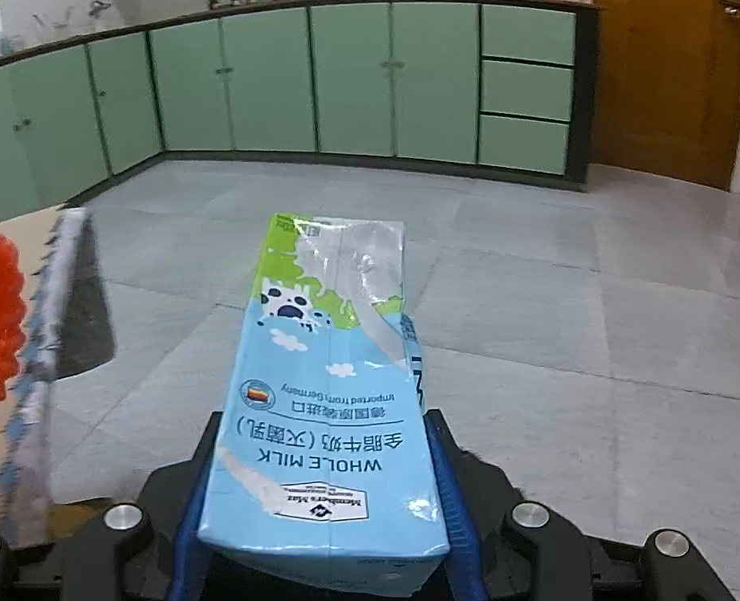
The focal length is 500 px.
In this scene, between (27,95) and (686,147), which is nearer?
(27,95)

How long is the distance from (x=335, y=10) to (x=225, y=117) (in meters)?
0.792

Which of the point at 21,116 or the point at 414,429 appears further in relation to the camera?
the point at 21,116

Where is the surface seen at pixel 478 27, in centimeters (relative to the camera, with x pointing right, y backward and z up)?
(44.9, -169.9, 106.7)

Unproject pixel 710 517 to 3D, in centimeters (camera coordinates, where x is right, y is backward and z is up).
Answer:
(61.7, -65.9, -38.2)

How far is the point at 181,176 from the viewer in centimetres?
226.6

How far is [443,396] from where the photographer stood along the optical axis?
38.23 inches

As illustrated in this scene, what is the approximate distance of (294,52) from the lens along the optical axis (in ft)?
6.496

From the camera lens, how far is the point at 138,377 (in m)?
1.018

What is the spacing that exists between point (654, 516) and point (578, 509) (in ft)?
0.484

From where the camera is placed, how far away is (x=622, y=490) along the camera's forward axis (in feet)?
2.435

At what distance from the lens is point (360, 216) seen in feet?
5.691

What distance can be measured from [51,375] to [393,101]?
6.432ft

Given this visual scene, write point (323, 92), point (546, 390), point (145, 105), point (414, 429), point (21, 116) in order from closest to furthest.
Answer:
point (414, 429)
point (546, 390)
point (21, 116)
point (323, 92)
point (145, 105)

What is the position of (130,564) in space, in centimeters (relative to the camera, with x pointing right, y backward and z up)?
(-3.8, -6.5, -4.3)

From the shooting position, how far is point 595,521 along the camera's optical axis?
27.49 inches

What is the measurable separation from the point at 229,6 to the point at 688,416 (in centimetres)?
244.5

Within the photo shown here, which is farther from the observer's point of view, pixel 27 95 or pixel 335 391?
pixel 27 95

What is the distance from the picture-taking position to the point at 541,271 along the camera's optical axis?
54.47 inches

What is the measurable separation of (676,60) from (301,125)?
192.9 cm

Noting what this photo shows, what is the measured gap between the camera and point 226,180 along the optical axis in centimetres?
215.7

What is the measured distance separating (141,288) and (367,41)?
135.1cm

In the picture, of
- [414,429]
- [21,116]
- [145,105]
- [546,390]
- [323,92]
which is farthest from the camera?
[145,105]
